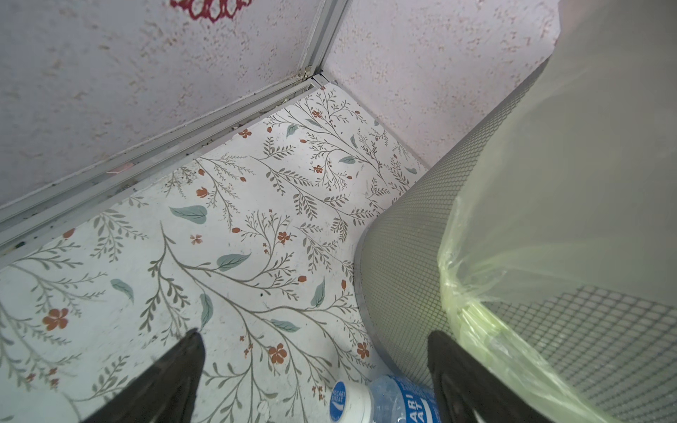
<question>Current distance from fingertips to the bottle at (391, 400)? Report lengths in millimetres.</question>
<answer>The gap from the gripper tips to the bottle at (391, 400) is around 139 millimetres.</answer>
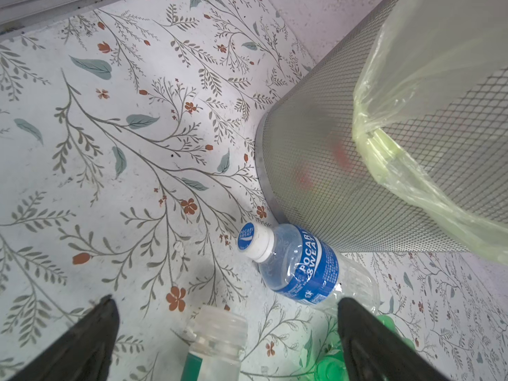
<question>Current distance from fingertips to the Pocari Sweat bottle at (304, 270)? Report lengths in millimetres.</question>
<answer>The gap from the gripper tips to the Pocari Sweat bottle at (304, 270) is around 121 millimetres.</answer>
